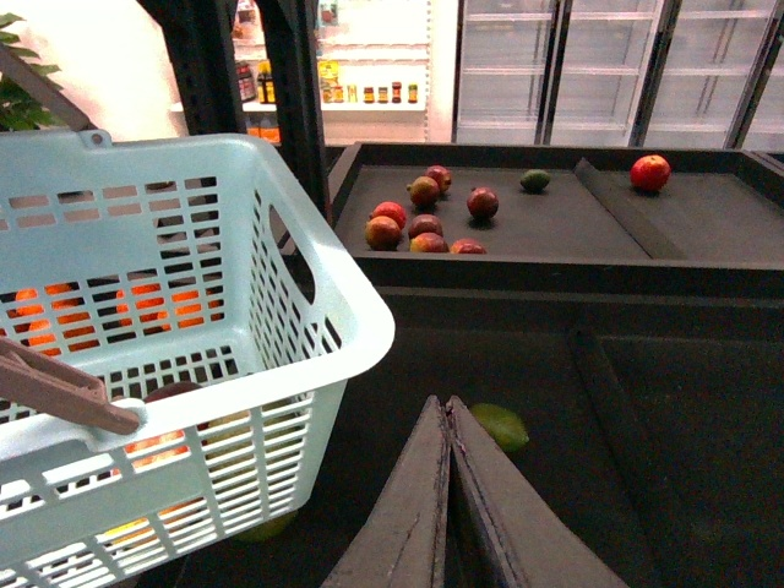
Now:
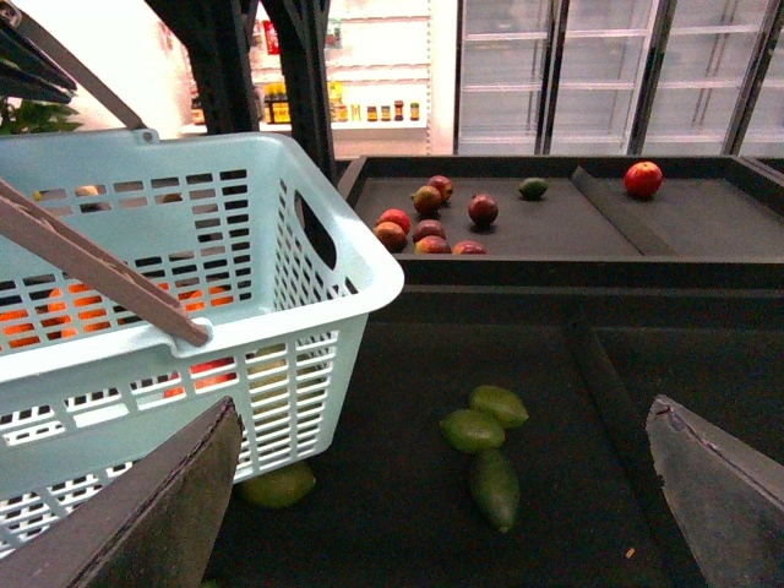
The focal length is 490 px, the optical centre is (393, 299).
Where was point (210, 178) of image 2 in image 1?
[173, 186]
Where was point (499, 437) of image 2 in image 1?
hidden
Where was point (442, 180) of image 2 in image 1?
[441, 171]
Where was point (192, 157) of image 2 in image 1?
[152, 163]
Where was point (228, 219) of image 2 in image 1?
[195, 233]
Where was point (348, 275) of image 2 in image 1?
[328, 314]
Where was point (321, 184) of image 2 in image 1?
[298, 199]
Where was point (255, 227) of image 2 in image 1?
[227, 241]
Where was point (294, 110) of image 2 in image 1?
[280, 97]
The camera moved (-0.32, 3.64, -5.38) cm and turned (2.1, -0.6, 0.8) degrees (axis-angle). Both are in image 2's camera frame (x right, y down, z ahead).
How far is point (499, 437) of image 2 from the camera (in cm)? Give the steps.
Match in image 1: hidden, so can't triangulate
Depth by eye ≈ 60.6 cm
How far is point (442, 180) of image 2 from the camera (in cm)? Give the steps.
Match in image 1: (441, 171)
Lens distortion: small
Corrected for the turn = (441, 171) rotated by (-2.1, 0.6, -0.8) degrees = (444, 189)
Shift in y = 189 - 180 = 9 px, too small to triangulate
Depth by eye ≈ 138.1 cm
